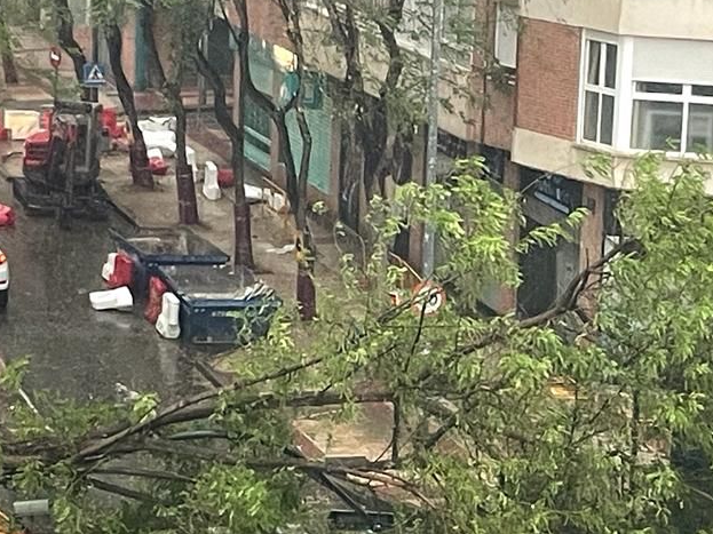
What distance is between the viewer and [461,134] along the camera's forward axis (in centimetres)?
3192

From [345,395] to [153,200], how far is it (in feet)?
77.5

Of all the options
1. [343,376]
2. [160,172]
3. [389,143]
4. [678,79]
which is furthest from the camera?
[160,172]

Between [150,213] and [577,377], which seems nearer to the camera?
[577,377]

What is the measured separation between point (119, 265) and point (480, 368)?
1674 cm

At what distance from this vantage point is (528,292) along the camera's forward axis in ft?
104

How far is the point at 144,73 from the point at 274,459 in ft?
123

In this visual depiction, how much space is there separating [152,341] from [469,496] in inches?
550

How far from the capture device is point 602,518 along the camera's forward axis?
59.8 ft

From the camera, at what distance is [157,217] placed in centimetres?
3909

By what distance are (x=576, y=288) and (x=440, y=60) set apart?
30.6 feet

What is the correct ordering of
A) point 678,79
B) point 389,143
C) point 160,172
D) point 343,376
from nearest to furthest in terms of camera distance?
point 343,376
point 678,79
point 389,143
point 160,172

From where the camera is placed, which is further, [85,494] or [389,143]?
[389,143]

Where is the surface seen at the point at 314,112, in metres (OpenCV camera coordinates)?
(-0.88, -3.23, 40.15)

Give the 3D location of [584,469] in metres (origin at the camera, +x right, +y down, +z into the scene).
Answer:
(2.17, 1.93, 18.14)

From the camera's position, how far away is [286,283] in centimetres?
3441

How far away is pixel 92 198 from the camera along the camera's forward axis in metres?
38.7

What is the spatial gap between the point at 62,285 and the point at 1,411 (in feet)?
23.8

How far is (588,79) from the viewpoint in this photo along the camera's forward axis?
28.5m

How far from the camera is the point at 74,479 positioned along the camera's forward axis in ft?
59.3

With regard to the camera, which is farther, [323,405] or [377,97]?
[377,97]

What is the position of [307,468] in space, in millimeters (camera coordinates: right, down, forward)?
(-461, 1885, 17890)

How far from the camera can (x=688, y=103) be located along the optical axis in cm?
2750
